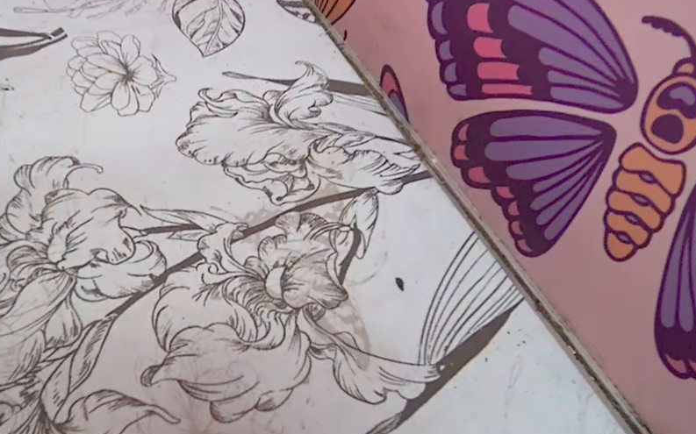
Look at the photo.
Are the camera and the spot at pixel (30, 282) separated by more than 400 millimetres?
no
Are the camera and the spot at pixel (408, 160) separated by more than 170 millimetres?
yes
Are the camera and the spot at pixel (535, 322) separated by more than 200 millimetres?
yes
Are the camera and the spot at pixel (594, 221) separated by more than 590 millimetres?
no
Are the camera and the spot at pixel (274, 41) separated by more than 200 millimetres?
yes
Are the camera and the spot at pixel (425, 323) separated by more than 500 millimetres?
no
